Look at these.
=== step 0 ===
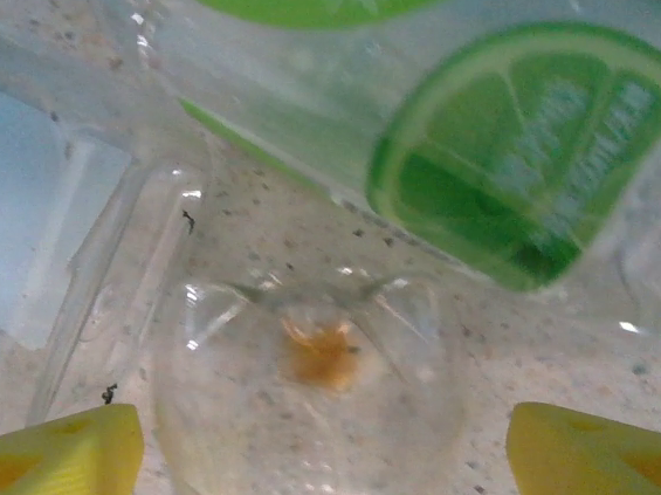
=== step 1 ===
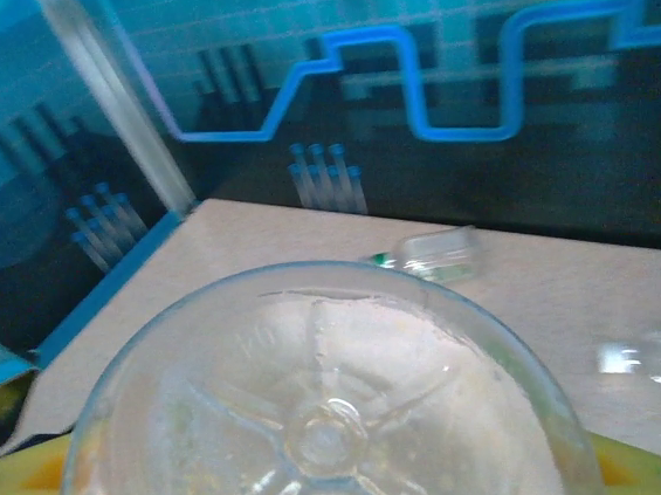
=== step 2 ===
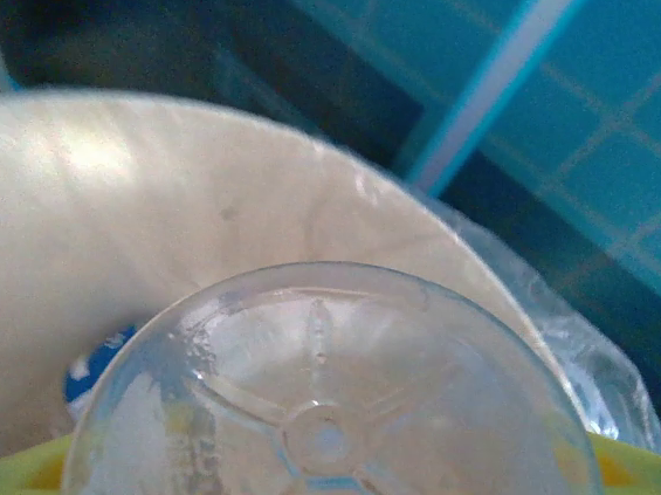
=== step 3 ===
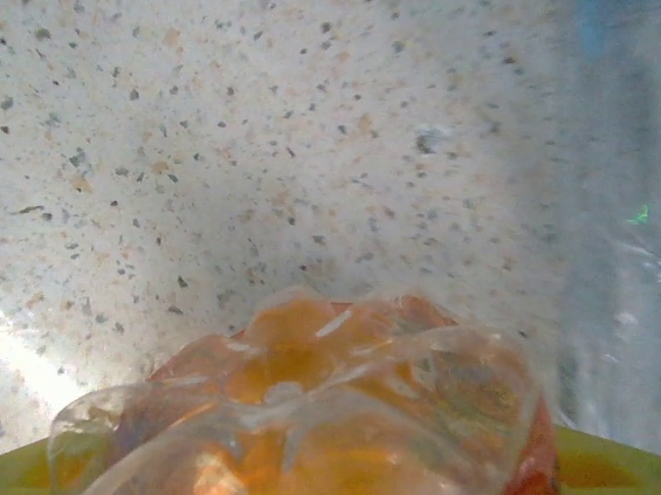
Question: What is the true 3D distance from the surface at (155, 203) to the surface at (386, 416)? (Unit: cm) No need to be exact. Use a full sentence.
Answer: The Euclidean distance from the surface at (155, 203) to the surface at (386, 416) measures 8 centimeters.

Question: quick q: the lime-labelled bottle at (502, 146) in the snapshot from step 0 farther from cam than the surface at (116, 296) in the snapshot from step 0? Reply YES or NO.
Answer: NO.

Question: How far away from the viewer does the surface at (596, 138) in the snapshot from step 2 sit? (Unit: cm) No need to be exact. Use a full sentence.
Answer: From where the picture was taken, the surface at (596, 138) in the snapshot from step 2 is about 17 centimeters away.

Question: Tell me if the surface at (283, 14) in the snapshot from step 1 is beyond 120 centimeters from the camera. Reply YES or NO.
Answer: NO.

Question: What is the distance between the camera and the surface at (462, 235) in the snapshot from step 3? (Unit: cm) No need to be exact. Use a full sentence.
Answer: The range from the camera to the surface at (462, 235) in the snapshot from step 3 is 13 centimeters.

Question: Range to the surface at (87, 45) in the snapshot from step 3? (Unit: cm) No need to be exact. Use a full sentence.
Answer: The surface at (87, 45) in the snapshot from step 3 has a depth from the camera of 11 centimeters.

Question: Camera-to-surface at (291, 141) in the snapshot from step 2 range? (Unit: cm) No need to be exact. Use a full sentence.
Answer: The estimated depth of the surface at (291, 141) in the snapshot from step 2 from the camera is 17 centimeters.

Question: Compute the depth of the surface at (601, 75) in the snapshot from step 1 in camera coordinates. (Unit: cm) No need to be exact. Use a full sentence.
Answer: The distance from the camera to the surface at (601, 75) in the snapshot from step 1 is 48 centimeters.

